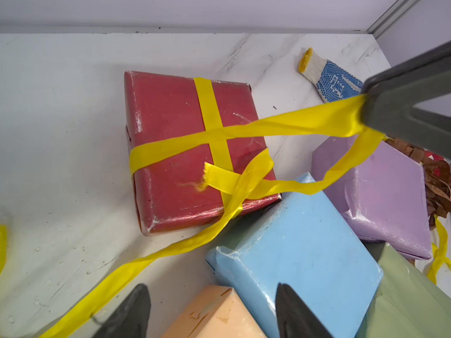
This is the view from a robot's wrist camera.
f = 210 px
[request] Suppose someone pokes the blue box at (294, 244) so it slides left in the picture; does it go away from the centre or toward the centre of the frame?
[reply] toward the centre
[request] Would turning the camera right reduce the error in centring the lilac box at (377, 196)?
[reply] yes
